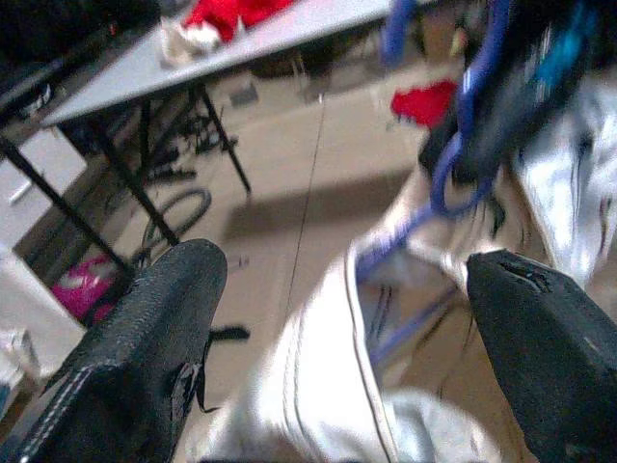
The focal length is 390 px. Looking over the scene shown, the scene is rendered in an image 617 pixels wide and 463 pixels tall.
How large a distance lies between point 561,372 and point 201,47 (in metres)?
0.85

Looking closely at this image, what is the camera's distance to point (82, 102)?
2.774ft

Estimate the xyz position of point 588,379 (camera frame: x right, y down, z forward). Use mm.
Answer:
(42, 23, 59)

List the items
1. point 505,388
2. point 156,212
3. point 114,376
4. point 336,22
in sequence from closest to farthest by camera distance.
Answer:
point 114,376
point 505,388
point 336,22
point 156,212

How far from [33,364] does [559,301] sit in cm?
77.2

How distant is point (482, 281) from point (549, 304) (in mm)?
24

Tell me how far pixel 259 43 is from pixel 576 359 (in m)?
0.78

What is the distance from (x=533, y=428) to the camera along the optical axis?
73mm

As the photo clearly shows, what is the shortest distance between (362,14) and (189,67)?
0.35 m

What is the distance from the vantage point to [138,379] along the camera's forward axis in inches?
2.29

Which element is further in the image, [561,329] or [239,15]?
[239,15]

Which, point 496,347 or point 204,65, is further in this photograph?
point 204,65

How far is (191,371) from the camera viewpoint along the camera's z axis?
0.07 m

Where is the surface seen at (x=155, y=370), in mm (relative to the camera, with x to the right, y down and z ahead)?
(-24, 22, 62)

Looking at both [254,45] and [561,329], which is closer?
[561,329]

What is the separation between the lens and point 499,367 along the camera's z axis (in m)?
0.09

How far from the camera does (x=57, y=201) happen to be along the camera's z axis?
2.669 feet

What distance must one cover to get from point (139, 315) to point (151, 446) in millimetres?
22

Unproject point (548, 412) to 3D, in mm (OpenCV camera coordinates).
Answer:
(42, 32, 69)

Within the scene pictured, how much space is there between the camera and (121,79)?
876 millimetres

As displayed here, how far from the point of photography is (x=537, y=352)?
0.235 feet

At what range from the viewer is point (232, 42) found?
0.80 m

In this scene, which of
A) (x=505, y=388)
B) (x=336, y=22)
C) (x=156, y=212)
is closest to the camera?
(x=505, y=388)
